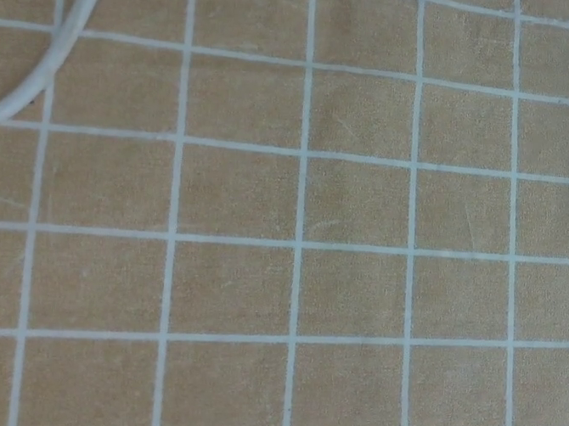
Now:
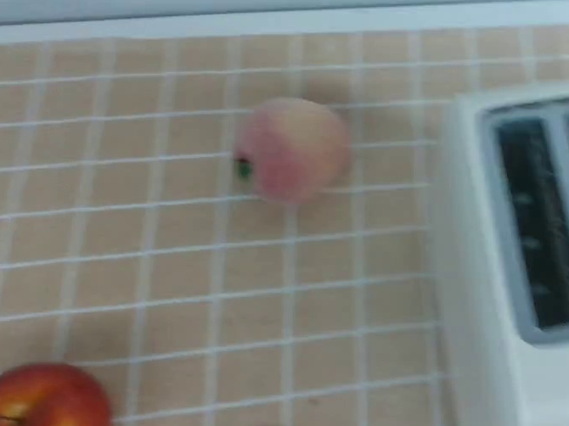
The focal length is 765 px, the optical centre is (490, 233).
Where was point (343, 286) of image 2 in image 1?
out of view
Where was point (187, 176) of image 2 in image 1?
out of view
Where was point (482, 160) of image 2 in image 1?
out of view
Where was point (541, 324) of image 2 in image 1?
out of view
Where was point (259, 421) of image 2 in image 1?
out of view
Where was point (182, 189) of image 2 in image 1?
out of view
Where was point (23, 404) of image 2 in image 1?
out of view
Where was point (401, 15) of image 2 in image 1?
out of view
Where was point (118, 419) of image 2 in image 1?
out of view
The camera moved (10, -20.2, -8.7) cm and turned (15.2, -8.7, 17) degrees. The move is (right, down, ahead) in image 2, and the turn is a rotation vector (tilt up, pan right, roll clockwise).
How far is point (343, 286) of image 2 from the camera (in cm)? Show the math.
In image 1: out of view, so can't triangulate
Depth by eye ≈ 53.6 cm
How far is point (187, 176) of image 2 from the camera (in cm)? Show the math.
In image 1: out of view, so can't triangulate
Depth by eye ≈ 55.5 cm
